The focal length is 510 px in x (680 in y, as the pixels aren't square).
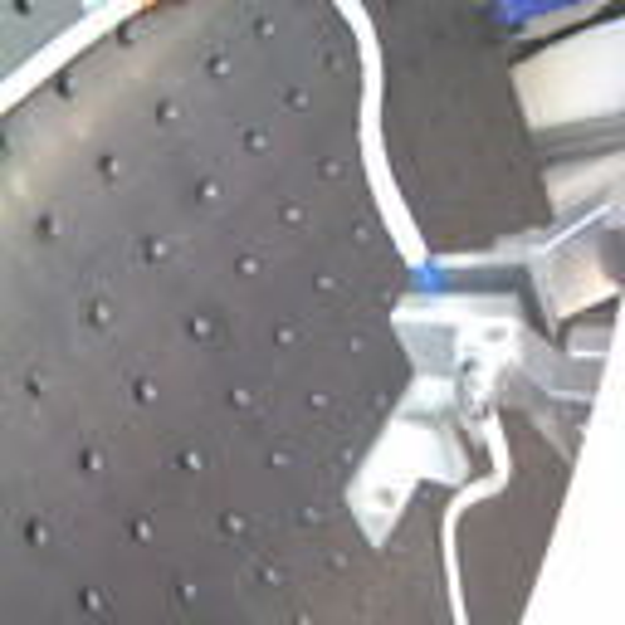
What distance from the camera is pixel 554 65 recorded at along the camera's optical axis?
967 millimetres

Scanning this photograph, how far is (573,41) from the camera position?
92.6cm

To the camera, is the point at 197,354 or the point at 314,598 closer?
the point at 197,354

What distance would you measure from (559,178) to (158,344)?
1.16m

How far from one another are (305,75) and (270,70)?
17 mm

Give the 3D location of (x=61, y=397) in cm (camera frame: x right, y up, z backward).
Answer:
(-7.6, -2.0, -14.5)

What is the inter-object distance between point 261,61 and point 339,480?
0.13m

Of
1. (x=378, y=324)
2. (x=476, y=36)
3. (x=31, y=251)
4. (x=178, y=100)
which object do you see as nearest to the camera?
(x=31, y=251)

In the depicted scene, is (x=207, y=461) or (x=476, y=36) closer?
(x=207, y=461)

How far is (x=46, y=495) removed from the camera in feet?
0.46

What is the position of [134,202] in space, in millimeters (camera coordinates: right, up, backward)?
(-57, 27, -159)

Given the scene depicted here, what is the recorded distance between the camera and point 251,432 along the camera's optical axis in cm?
18.6

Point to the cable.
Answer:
(378, 153)

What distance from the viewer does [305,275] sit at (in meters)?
0.20

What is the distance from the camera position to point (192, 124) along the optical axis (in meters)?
0.17

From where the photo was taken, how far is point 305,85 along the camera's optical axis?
200mm

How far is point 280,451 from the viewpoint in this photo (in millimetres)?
194

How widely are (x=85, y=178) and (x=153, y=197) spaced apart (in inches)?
0.93

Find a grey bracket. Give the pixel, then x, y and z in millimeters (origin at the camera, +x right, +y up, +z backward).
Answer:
(407, 476), at (47, -58, -232)
